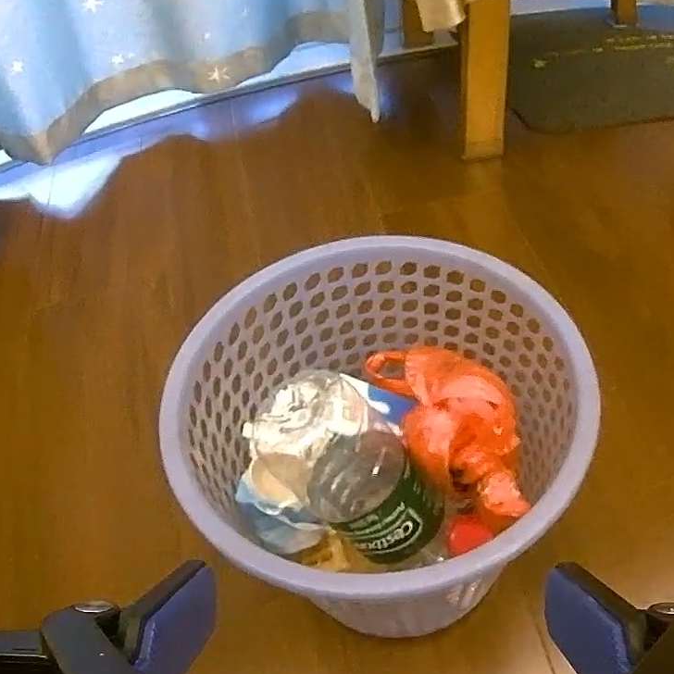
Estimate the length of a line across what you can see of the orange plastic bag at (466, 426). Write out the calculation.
Real size ≈ 6.6 cm
Endpoints: (412, 456), (513, 401)
Apparent size = √((513 - 412)² + (456 - 401)²) = 115 px
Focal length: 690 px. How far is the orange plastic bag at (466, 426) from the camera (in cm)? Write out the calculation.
Depth = focal length × real size / apparent size = 690 × 6.6 / 115 = 39.6 cm
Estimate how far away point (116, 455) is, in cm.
61.9
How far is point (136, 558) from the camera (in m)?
0.556
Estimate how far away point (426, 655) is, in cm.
49.3
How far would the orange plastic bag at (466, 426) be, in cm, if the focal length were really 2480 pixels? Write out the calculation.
Depth = focal length × real size / apparent size = 2480 × 6.6 / 115 = 142.3 cm
